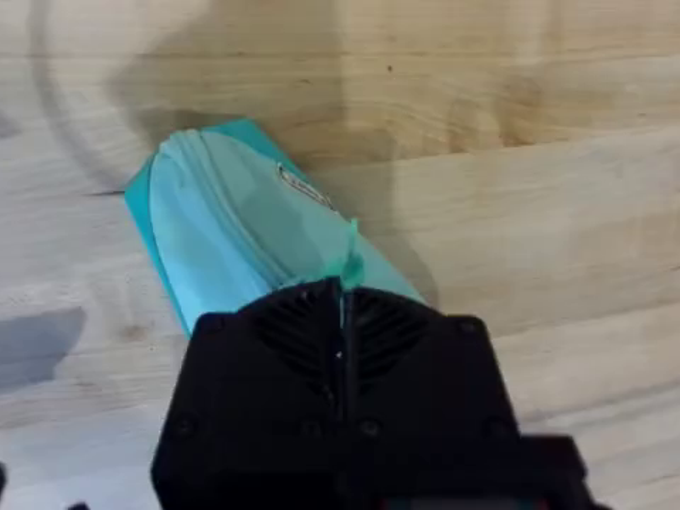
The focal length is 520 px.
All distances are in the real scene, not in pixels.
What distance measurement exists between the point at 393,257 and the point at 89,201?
17.3 centimetres

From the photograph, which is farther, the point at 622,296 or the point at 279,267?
the point at 622,296

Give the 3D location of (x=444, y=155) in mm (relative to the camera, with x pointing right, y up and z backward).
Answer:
(60, 58, -301)

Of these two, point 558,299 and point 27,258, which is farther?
point 558,299

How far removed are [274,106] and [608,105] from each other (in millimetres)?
203

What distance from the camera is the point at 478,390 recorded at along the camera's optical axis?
0.12 metres

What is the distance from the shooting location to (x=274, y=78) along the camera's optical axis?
26.1 cm

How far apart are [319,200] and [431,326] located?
10.9 cm

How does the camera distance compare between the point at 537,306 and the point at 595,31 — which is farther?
the point at 537,306

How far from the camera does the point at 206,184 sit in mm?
224

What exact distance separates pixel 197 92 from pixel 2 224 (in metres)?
0.12

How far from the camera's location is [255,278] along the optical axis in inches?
8.47

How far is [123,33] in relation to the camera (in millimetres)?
237

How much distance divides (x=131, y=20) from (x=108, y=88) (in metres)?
0.03

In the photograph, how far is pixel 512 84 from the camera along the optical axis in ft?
0.96

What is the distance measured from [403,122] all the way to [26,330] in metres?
0.24

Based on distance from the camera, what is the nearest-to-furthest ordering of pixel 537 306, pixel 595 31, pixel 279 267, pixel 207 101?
pixel 279 267 → pixel 207 101 → pixel 595 31 → pixel 537 306

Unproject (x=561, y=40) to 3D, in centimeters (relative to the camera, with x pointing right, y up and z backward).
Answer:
(12.4, 12.1, -29.0)

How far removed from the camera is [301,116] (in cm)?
27.2

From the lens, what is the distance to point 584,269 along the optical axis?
1.188 ft

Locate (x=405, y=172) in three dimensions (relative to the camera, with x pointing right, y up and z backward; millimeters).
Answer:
(38, 48, -299)

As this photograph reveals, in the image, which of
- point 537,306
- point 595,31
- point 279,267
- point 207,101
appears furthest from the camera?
point 537,306

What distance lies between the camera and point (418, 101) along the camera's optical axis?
0.933ft
